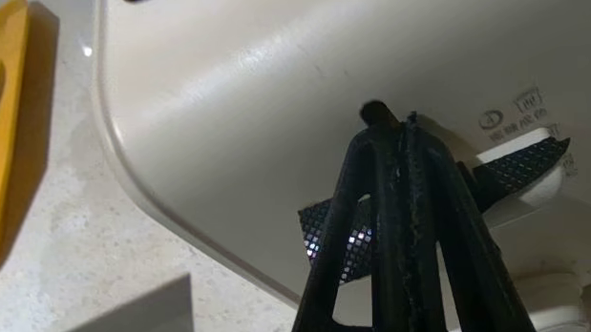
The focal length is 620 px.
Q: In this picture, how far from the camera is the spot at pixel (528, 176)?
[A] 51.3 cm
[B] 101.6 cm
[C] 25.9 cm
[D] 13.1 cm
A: D
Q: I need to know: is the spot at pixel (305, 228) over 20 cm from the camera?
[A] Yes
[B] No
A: B
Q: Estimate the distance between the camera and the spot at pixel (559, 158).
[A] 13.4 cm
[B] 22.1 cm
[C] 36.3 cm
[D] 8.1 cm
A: A
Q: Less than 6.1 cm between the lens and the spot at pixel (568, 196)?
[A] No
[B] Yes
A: A
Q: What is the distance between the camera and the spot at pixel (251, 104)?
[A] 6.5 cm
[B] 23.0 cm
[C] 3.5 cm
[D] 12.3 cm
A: D
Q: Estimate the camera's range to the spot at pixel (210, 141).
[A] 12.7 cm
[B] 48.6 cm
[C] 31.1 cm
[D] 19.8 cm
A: A
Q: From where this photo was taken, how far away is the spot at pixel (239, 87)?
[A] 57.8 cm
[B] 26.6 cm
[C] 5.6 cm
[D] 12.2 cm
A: D
